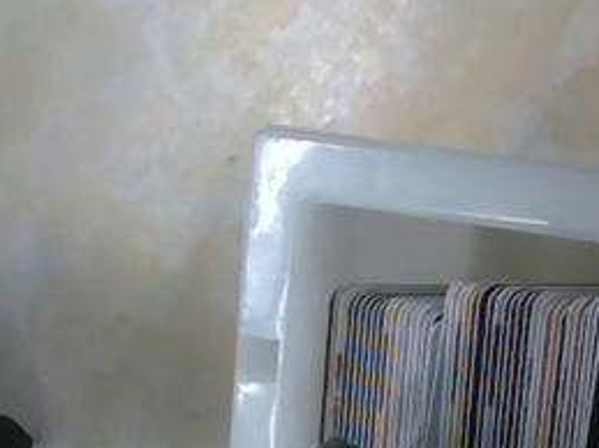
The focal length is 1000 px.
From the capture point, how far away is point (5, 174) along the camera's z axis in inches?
11.09

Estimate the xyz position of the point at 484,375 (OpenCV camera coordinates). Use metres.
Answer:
(0.027, 0.022, 0.147)

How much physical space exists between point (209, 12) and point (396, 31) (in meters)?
0.05

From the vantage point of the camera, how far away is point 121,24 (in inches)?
10.33

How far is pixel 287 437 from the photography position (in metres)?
0.16

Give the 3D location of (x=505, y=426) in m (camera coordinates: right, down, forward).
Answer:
(0.030, 0.030, 0.145)

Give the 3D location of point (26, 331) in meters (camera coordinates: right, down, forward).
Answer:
(-0.067, 0.029, 0.282)

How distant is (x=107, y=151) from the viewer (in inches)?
10.50

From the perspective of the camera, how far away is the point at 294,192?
158 millimetres

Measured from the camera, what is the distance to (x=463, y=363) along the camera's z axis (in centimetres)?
14.9

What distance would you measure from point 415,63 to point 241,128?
4.6 cm

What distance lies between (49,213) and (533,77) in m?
0.13

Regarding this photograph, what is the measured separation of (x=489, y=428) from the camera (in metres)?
0.15

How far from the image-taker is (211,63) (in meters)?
0.25

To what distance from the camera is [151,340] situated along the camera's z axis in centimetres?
26.4
